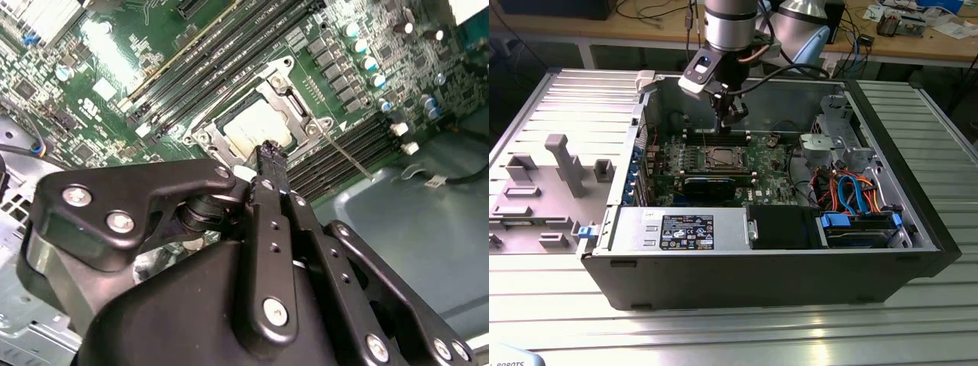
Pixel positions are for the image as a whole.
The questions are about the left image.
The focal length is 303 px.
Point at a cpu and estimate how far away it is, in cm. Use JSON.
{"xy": [256, 126], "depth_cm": 22.6}
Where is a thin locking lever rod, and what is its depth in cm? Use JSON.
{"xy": [348, 156], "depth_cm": 24.3}
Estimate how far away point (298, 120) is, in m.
0.226
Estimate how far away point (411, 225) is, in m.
0.204
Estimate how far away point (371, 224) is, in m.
0.226
